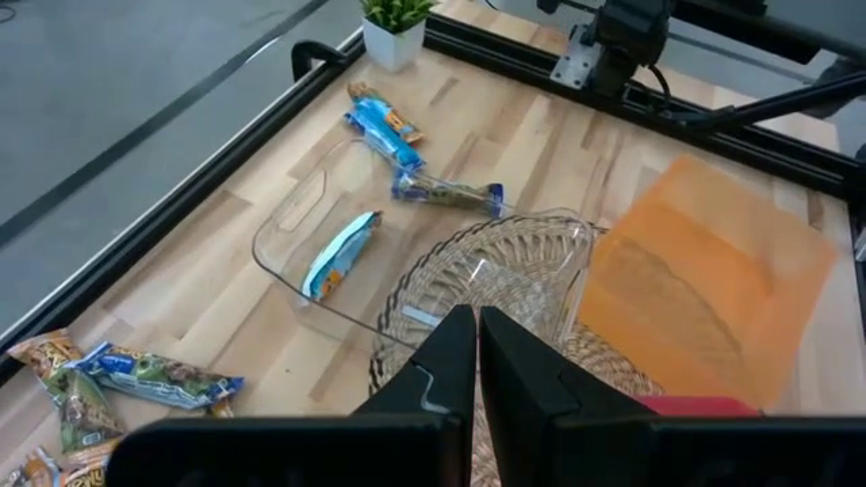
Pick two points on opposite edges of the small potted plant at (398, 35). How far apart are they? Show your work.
Physical size ~ 8.3 cm
Edge pixels: (364, 35), (422, 35)
Size in pixels = 422 - 364 = 58 px
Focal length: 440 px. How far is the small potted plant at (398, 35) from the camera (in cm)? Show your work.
Depth = focal length * physical size / size in pixels = 440 * 8.3 / 58 = 63.0 cm
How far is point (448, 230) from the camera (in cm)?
50.0
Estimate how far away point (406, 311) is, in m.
0.432
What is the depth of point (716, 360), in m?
0.434
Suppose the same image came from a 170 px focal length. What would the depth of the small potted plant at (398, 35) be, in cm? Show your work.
Depth = focal length * physical size / size in pixels = 170 * 8.3 / 58 = 24.3 cm
